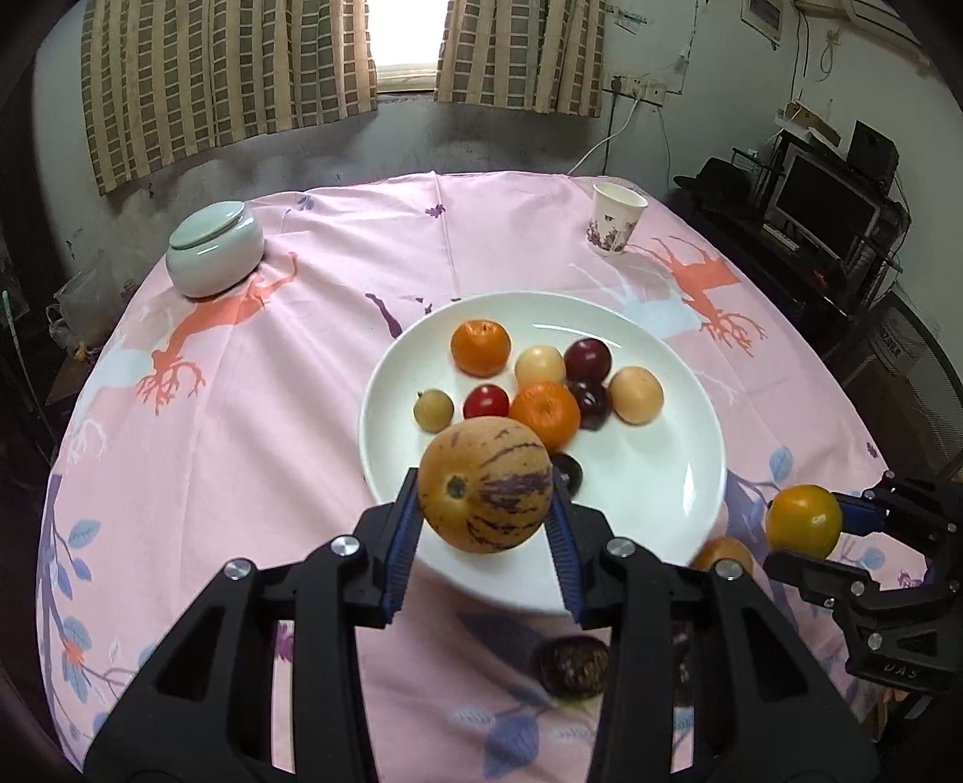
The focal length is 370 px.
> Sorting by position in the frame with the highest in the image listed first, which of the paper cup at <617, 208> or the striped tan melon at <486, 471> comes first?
the paper cup
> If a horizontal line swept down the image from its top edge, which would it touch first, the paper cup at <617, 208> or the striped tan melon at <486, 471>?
the paper cup
